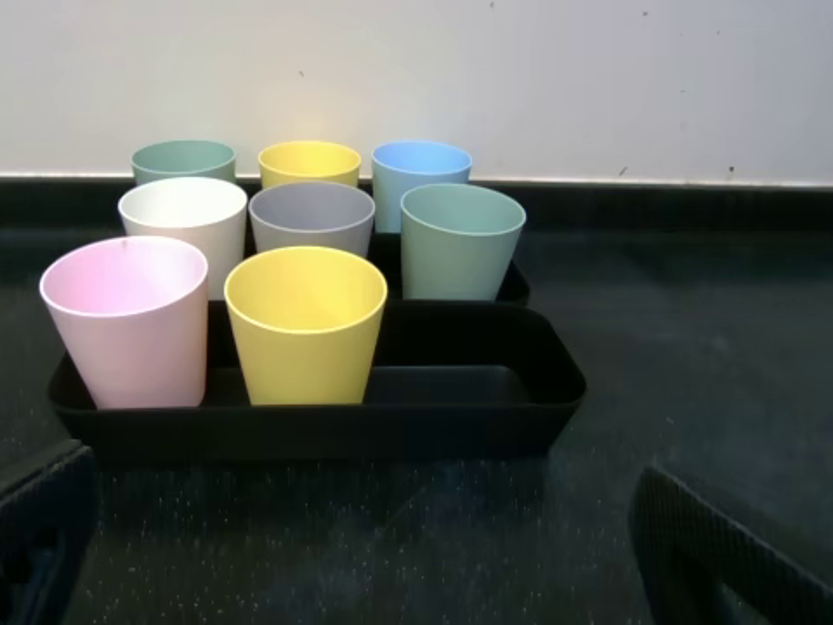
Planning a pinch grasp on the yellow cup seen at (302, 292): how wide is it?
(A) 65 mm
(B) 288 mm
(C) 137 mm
(A)
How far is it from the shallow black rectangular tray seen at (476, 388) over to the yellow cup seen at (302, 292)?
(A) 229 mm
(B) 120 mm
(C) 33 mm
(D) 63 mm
(B)
